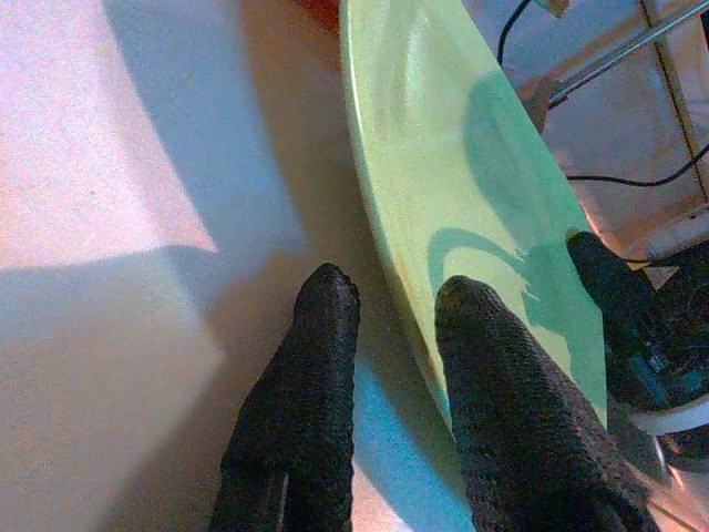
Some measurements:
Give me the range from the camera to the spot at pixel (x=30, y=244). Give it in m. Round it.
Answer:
0.07 m
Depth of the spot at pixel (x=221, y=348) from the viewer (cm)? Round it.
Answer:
9 cm
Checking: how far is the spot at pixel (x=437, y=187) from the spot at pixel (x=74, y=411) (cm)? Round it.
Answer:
14 cm
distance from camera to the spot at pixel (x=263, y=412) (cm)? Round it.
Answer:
6 cm
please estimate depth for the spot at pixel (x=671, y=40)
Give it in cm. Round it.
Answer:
51 cm
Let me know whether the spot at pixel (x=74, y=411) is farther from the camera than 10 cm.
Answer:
No
